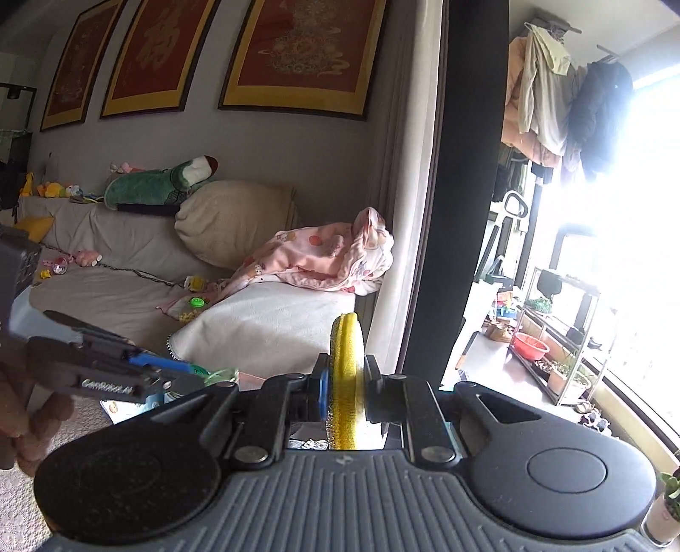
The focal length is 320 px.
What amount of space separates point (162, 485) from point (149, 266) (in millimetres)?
1358

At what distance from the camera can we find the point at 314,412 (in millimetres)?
93

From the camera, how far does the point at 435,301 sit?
0.924 m

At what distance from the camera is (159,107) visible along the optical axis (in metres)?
1.236

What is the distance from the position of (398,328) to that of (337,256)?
26.2cm

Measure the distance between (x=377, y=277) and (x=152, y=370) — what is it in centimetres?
65.2

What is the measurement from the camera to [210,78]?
1.194 m

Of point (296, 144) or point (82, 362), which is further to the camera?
point (296, 144)

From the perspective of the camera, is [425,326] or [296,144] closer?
[425,326]

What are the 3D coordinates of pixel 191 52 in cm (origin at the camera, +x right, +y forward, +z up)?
(-79.2, 115.5, 121.7)

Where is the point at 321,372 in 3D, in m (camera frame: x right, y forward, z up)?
(-0.008, 0.105, -0.029)

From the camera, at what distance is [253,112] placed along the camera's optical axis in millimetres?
1215

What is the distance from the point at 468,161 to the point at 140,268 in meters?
1.314

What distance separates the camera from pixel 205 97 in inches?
47.95

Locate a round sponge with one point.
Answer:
(347, 374)

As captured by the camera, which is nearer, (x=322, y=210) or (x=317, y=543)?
(x=317, y=543)

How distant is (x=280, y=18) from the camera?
1.088 m

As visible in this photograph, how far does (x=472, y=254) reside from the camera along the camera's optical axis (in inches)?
37.69
